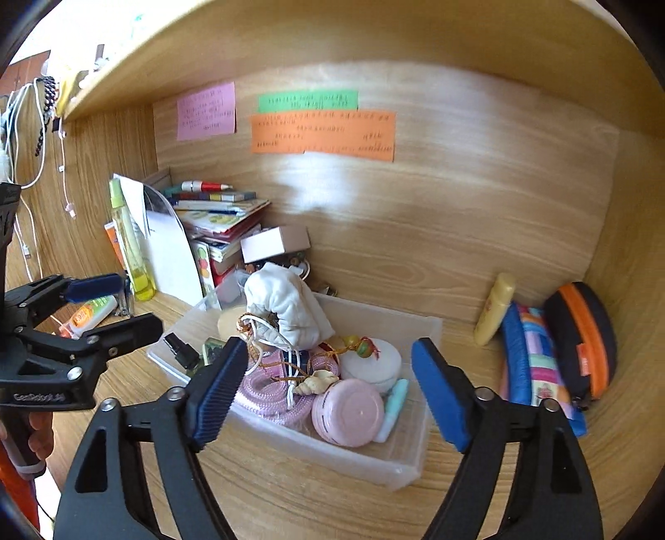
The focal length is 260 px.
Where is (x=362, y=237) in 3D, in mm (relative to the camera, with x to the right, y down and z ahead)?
(47, -53, 352)

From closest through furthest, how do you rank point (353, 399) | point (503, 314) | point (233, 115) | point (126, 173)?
point (353, 399)
point (503, 314)
point (233, 115)
point (126, 173)

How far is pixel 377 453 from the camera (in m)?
0.20

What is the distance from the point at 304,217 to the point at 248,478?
336mm

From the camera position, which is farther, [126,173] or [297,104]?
[126,173]

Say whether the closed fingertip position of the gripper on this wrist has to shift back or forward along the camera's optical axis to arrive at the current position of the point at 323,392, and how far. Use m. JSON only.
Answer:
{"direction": "forward", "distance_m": 0.069}

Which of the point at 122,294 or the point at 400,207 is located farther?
the point at 122,294

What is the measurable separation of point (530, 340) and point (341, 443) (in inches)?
9.21

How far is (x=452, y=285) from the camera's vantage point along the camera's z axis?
333 millimetres

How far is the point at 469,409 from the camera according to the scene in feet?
0.20

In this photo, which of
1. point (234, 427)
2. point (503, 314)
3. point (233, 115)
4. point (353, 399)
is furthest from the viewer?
point (233, 115)

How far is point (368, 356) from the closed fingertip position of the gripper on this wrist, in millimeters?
137

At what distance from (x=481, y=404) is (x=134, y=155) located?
23.02 inches

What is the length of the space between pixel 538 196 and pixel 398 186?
0.19 meters

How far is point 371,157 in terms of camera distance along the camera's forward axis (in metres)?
0.29

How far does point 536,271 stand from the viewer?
27.0cm

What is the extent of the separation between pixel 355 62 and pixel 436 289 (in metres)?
0.32

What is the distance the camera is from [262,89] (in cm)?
28.3

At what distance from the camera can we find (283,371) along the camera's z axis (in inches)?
8.65

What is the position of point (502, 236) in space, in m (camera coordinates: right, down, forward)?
(0.224, -0.050, 0.274)

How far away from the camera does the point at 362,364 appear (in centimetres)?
25.2

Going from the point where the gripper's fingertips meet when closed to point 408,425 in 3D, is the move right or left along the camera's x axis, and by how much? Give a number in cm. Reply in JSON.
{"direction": "right", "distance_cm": 7.9}

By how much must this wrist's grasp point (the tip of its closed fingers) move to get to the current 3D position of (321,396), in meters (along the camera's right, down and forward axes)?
(-0.007, 0.064, 0.068)

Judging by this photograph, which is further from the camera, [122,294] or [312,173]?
[122,294]

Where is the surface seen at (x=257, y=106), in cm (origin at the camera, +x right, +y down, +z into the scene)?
(-10.2, -24.4, 30.1)

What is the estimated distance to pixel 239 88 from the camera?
0.955 feet

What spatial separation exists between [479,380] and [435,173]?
260mm
